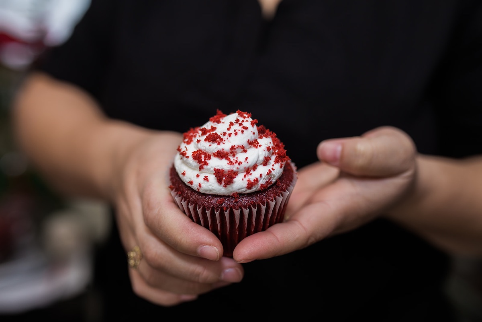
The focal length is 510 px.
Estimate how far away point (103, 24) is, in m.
0.386
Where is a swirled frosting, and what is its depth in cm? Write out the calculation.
Location: (229, 155)
Edges: (175, 158), (286, 152)
Size in pixels = sqrt((286 - 175)^2 + (158 - 152)^2) = 111 px
Actual size: about 6.0 cm
Depth = focal length * actual size / size in pixels = 510 * 6.0 / 111 = 27.6 cm
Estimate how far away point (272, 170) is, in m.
0.280
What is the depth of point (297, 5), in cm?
33.9
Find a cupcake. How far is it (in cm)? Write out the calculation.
Location: (233, 176)
Edges: (214, 116), (248, 234)
Size in pixels = sqrt((248 - 214)^2 + (234 - 116)^2) = 123 px
Actual size: about 6.8 cm
Depth = focal length * actual size / size in pixels = 510 * 6.8 / 123 = 28.2 cm
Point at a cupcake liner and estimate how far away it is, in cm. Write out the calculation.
Location: (237, 217)
Edges: (193, 220), (284, 211)
Size in pixels = sqrt((284 - 193)^2 + (220 - 211)^2) = 91 px
Actual size: about 5.3 cm
Depth = focal length * actual size / size in pixels = 510 * 5.3 / 91 = 29.7 cm
